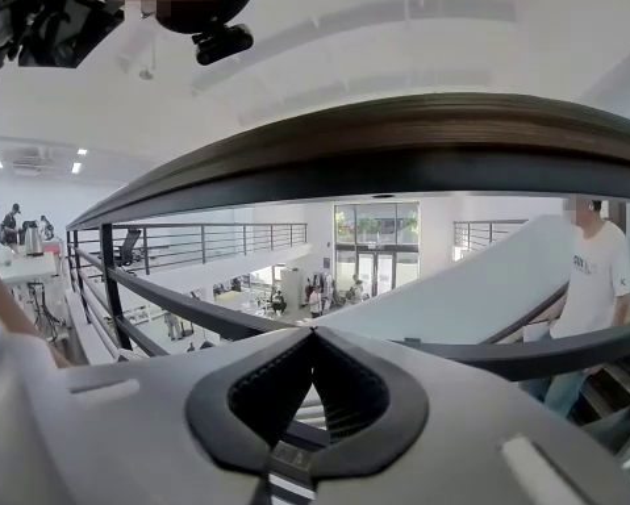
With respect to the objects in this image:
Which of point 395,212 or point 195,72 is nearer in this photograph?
point 195,72

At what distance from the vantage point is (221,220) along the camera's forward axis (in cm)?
523.5

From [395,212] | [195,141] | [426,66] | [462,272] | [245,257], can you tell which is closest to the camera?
[462,272]

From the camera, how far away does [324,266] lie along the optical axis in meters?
7.038

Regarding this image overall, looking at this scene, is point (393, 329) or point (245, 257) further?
point (245, 257)

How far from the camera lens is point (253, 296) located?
5087mm

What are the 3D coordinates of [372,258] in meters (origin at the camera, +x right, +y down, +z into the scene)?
(1.933, 0.211, 6.526)

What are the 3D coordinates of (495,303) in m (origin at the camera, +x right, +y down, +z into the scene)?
(1.244, 0.375, 1.093)

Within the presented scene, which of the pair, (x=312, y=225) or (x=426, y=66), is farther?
(x=312, y=225)

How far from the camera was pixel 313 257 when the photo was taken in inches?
280.82

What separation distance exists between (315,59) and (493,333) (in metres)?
3.684

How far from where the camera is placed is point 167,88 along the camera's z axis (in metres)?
2.210

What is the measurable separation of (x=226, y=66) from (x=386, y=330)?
3807 millimetres

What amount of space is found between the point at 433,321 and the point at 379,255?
5.319 metres

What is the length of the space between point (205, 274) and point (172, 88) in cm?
326.0

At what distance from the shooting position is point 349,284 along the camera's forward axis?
6.953 m

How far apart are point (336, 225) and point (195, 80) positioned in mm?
5523

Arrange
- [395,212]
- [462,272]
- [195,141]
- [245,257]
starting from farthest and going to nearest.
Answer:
[395,212], [245,257], [195,141], [462,272]

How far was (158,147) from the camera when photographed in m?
2.354

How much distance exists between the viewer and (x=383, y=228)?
20.425 feet

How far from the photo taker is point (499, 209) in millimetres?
2742

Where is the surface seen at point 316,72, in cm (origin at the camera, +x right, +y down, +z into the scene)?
(1.1, -271.8, 236.4)

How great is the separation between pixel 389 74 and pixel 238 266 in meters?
4.470
